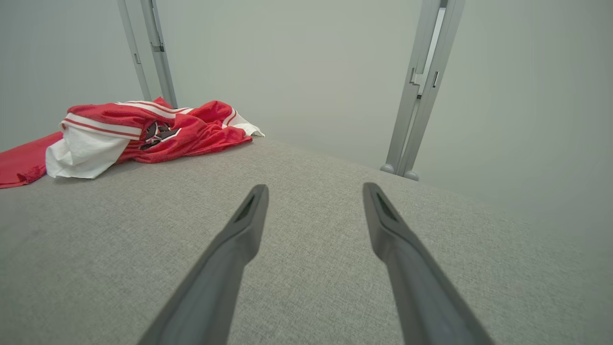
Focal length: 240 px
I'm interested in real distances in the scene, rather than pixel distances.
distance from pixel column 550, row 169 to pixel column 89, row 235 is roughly 81.1 cm
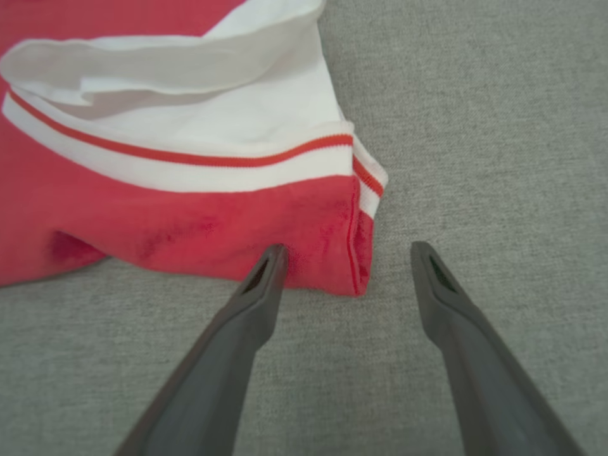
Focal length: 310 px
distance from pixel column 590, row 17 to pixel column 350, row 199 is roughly 16.0 cm
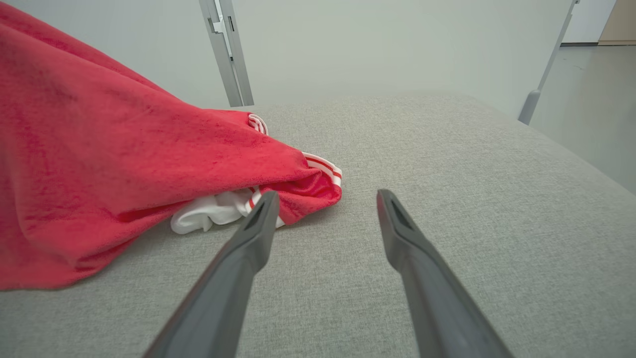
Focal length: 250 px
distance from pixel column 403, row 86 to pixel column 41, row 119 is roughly 80.9 cm
